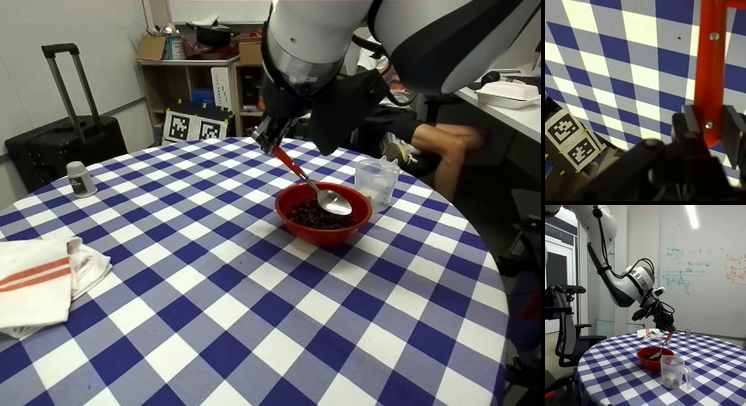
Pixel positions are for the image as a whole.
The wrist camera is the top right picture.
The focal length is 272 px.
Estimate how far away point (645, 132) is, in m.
0.53
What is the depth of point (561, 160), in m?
2.02
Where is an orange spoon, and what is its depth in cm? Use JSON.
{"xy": [712, 55], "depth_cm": 15.4}
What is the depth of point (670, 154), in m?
0.12
